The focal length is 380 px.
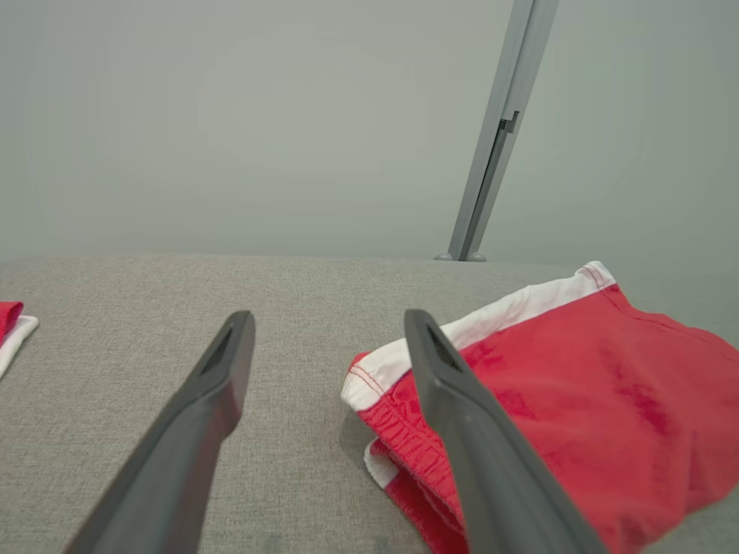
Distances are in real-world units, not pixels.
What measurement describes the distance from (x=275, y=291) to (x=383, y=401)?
0.186 meters

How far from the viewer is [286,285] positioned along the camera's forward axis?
1.137ft

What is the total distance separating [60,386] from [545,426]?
27.2 cm

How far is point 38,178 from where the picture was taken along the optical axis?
568mm

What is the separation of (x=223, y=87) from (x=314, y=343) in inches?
18.43

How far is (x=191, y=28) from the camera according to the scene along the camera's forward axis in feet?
1.675

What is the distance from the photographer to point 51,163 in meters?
0.561

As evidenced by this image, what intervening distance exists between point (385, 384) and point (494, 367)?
94mm

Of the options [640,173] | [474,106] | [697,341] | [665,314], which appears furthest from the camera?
[640,173]

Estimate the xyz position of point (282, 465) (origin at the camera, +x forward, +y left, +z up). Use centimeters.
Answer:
(18.6, 4.5, -9.7)

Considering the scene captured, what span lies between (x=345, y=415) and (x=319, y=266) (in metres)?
0.202

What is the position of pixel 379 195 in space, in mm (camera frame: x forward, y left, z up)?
(678, -16, 144)

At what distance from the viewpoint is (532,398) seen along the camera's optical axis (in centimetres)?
19.8

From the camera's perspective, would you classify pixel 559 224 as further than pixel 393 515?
Yes

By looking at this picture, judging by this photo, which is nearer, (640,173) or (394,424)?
(394,424)

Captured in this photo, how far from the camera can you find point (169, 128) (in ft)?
1.863

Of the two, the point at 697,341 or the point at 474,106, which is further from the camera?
the point at 474,106

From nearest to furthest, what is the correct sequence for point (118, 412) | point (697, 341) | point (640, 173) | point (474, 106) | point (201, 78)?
1. point (118, 412)
2. point (697, 341)
3. point (201, 78)
4. point (474, 106)
5. point (640, 173)

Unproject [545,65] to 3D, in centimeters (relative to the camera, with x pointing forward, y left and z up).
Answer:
(62.0, -27.5, 33.2)

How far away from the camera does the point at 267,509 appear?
0.167m

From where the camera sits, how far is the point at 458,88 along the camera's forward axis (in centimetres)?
61.2

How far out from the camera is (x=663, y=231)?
0.814m

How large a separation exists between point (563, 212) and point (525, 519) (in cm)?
80.7
